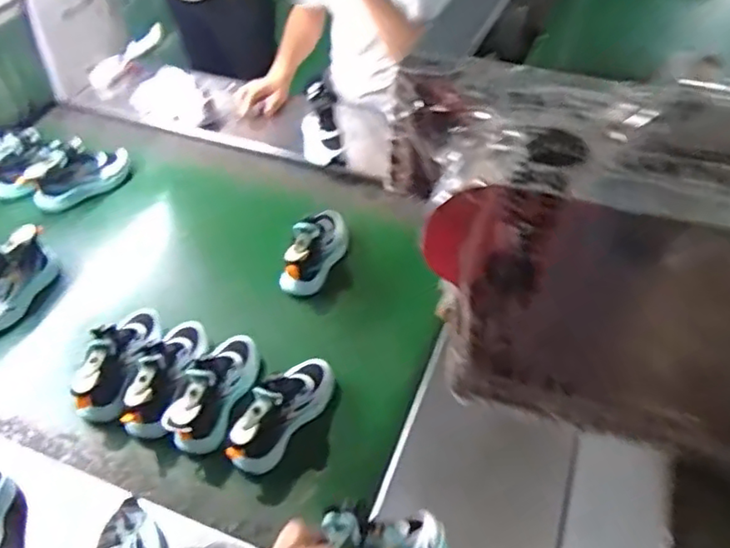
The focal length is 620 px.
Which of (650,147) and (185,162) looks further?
(185,162)

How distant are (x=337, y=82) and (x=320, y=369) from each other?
3.098 ft

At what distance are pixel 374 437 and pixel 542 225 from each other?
0.670 meters

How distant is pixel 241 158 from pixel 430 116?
43.61 inches

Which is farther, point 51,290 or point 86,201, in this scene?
point 86,201

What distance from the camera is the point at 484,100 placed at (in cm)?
38.5

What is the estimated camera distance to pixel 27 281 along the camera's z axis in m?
1.133

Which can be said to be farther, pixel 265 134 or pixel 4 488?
pixel 265 134

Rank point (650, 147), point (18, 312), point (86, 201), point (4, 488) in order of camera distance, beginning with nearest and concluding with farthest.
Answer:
1. point (650, 147)
2. point (4, 488)
3. point (18, 312)
4. point (86, 201)

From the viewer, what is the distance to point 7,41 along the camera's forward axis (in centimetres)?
140.0

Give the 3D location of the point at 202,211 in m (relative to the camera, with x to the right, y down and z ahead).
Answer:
(-0.367, -0.142, 1.408)

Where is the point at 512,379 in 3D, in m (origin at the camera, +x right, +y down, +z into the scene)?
(0.103, 0.074, 0.432)

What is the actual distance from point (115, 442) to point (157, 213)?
60.8cm

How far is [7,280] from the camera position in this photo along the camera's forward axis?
3.644 feet

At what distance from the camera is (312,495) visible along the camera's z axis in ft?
2.908

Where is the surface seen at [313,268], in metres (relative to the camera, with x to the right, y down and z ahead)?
(-0.094, -0.010, 1.134)

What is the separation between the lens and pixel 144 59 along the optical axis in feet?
5.490

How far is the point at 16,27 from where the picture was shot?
140.9 cm

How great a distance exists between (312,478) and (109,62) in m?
1.262

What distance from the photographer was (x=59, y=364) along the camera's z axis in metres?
1.293

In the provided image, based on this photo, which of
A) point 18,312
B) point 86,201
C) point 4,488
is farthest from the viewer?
point 86,201

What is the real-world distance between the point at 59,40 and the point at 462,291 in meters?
1.491

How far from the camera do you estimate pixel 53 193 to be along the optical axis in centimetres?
132.1
